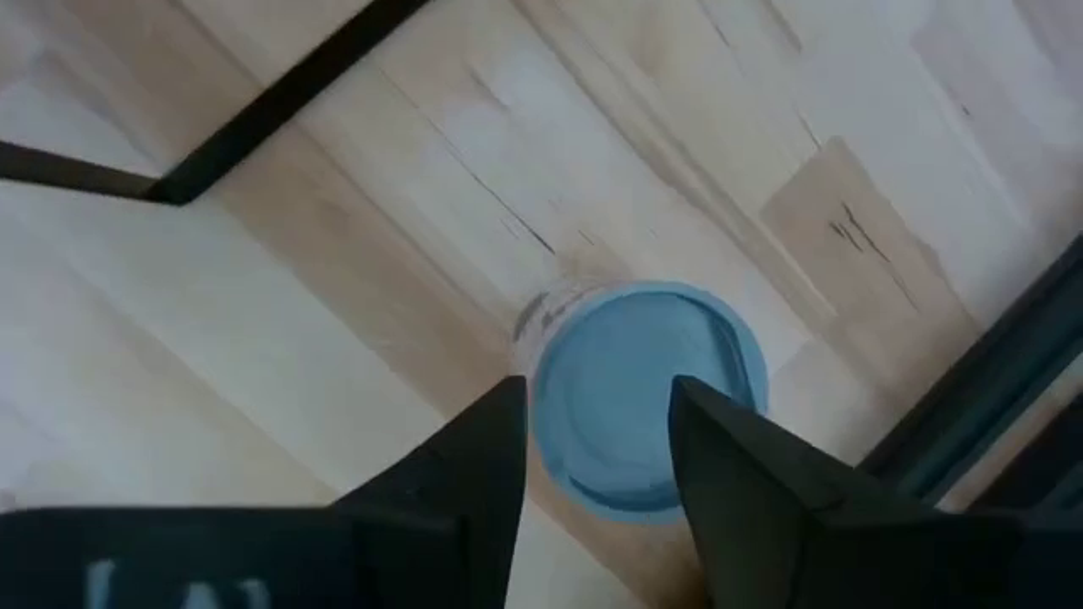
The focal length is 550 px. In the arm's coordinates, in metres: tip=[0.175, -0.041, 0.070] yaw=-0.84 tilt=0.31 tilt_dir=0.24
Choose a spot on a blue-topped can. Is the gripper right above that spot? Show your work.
Blue-topped can: pixel (643, 398)
Going straight down, the gripper lands at: (576, 374)
Error right in the picture ~ 0.018 m
Error up in the picture ~ -0.008 m
Picture right, in the arm's axes = (cos(yaw), sin(yaw)) = (cos(-0.84), sin(-0.84)) = (0.667, -0.745)
Picture up, in the arm's axes = (-sin(yaw), cos(yaw)) = (0.745, 0.667)
Move = error right * picture right + error up * picture up = 0.018 * (0.667, -0.745) + (-0.008) * (0.745, 0.667) = (0.006, -0.019) m
New position = tip + move = (0.175, -0.041) + (0.006, -0.019) = (0.181, -0.060) m
Distance to move = sqrt(0.006**2 + (-0.019)**2) = 0.01992 m
Lined up (within 0.02 m)? 0.01992 < 0.02, so yes
